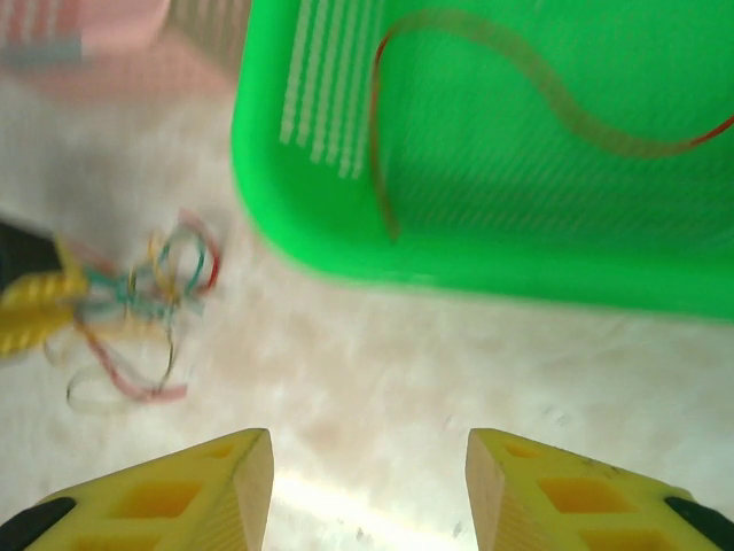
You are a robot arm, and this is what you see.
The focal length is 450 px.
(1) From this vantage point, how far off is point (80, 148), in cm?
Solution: 37.8cm
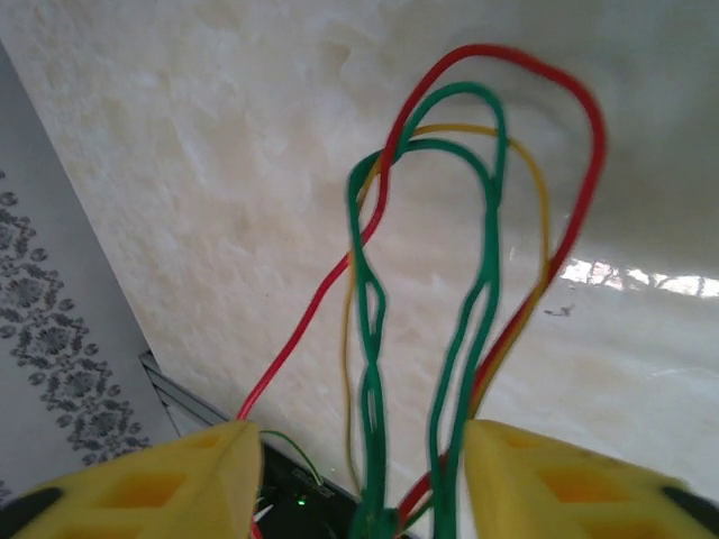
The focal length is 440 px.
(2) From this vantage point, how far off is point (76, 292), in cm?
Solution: 47.8cm
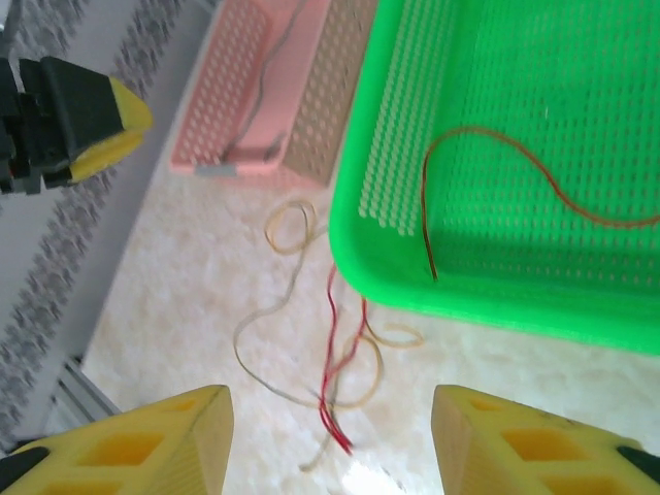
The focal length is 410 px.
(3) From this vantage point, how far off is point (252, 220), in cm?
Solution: 51.4cm
